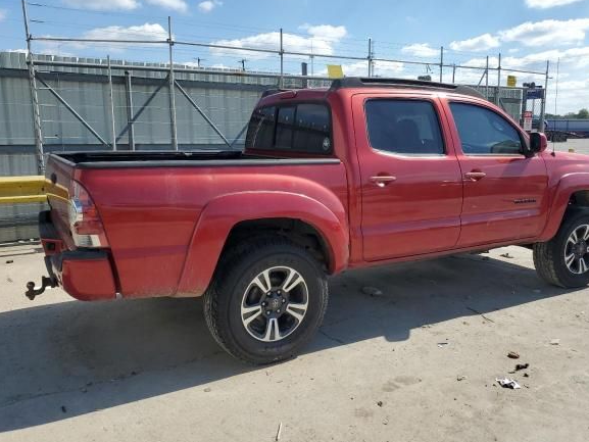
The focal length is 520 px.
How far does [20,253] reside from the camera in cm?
700

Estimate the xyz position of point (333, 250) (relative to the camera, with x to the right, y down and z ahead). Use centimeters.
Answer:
(28, 22, 377)

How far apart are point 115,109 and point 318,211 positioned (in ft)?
21.0

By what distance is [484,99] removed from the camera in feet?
15.6

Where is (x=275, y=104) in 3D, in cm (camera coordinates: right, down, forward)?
(-18, -109, 481)

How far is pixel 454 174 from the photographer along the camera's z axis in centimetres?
433

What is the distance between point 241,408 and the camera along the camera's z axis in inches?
124

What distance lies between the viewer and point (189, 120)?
31.6ft

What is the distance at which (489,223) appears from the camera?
4.63m

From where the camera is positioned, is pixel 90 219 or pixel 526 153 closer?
pixel 90 219

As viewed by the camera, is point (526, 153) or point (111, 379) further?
point (526, 153)

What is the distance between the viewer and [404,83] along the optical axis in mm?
4415

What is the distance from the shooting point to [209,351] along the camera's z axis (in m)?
3.93

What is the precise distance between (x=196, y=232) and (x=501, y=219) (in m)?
2.90

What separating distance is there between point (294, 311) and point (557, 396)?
1.79m

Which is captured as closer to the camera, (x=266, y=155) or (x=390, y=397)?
(x=390, y=397)

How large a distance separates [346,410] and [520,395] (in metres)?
1.13

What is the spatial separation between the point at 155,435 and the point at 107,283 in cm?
92

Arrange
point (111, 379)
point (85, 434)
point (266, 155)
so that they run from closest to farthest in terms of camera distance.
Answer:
point (85, 434)
point (111, 379)
point (266, 155)

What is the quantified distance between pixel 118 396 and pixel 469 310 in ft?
10.2

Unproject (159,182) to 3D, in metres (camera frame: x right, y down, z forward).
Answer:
(-0.82, -0.24, 3.14)

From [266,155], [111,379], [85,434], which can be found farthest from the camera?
[266,155]

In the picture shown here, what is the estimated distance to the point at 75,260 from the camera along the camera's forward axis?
3.07 metres
